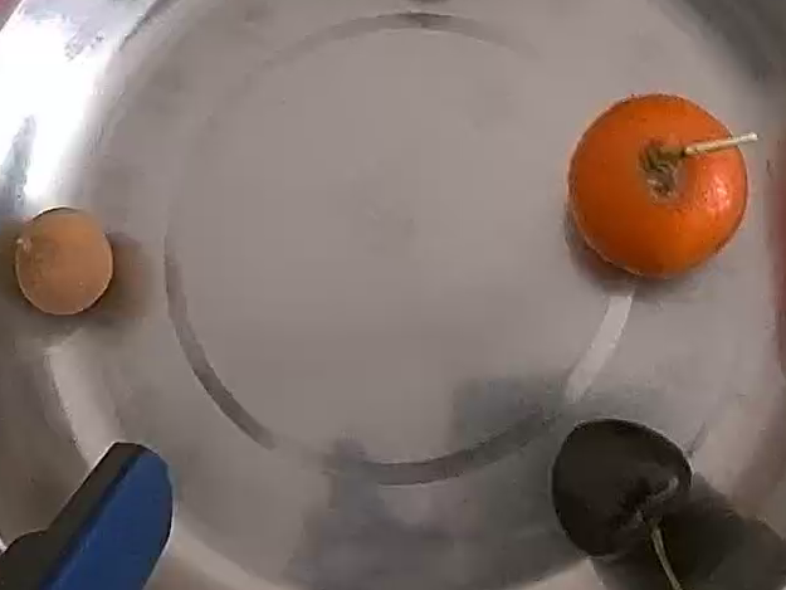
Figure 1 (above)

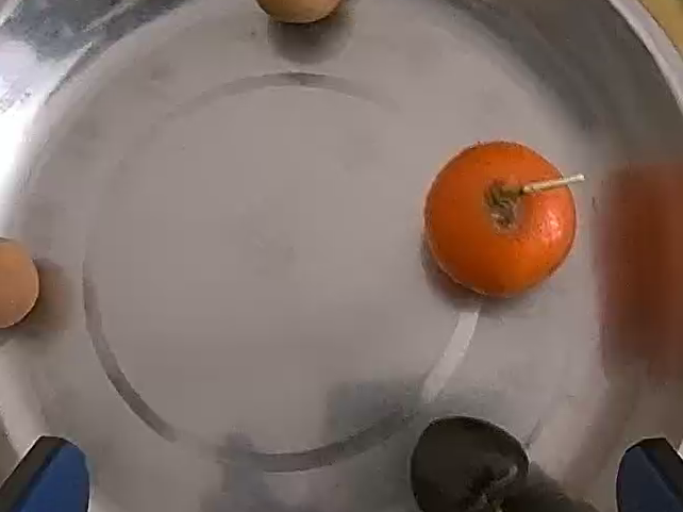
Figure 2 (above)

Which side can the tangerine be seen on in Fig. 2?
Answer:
right
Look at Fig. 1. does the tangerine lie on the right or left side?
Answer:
right
